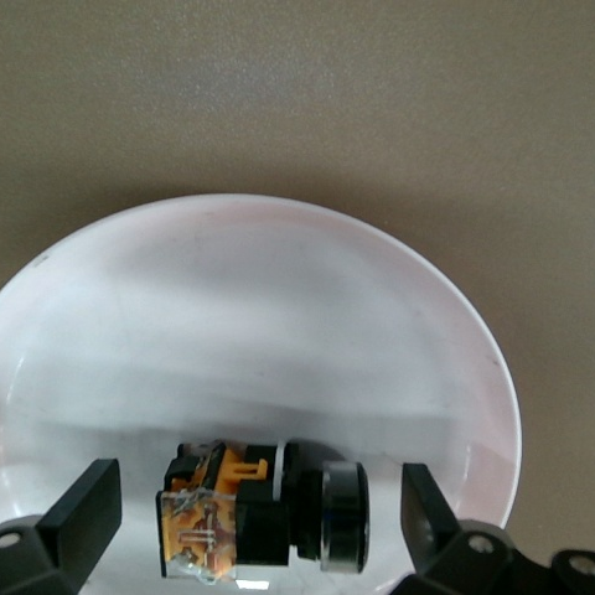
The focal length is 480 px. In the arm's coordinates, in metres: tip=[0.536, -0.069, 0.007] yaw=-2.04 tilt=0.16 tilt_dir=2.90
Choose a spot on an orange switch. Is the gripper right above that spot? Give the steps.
Orange switch: at (263, 506)
Going straight down, the gripper lands at: (264, 474)
Offset right in the image ≈ 0.000 m
Offset up in the image ≈ 0.004 m
Image right, in the arm's axes = (cos(yaw), sin(yaw)) = (cos(-2.04), sin(-2.04)) = (-0.452, -0.892)
Image up, in the arm's axes = (-sin(yaw), cos(yaw)) = (0.892, -0.452)
Move = offset right × image right + offset up × image up = 0.000 × (-0.452, -0.892) + 0.004 × (0.892, -0.452) = (0.004, -0.002) m
Goal = tip + move = (0.536, -0.069) + (0.004, -0.002) = (0.540, -0.071) m
Length of the move = √(0.004² + (-0.002)²) = 0.004 m
Lined up (within 0.02 m)? 0.004 < 0.02, so yes
